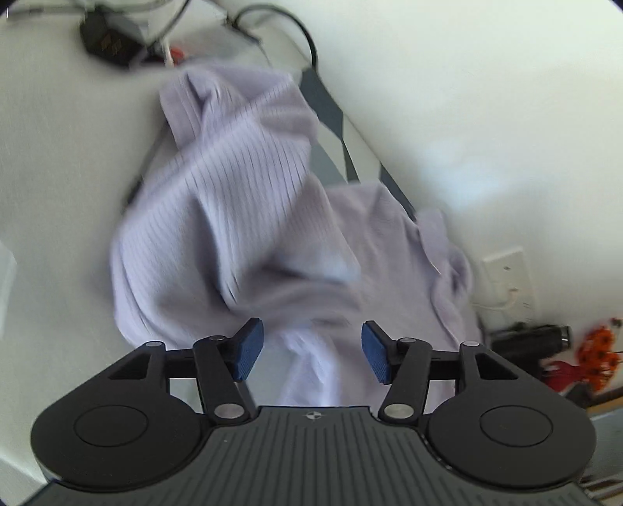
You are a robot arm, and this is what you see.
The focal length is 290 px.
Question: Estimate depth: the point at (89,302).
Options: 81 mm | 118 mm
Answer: 118 mm

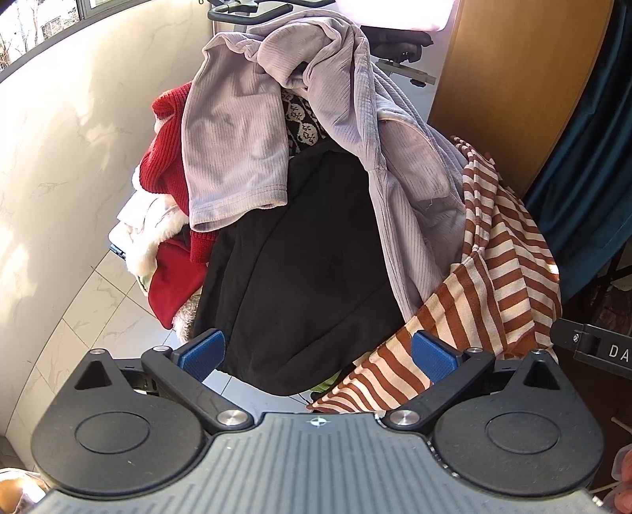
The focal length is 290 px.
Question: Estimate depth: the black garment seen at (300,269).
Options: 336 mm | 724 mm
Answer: 336 mm

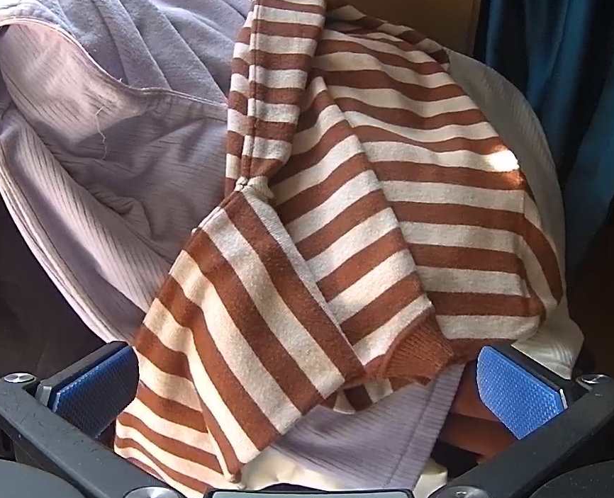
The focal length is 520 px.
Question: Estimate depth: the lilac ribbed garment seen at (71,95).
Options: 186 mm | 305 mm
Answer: 305 mm

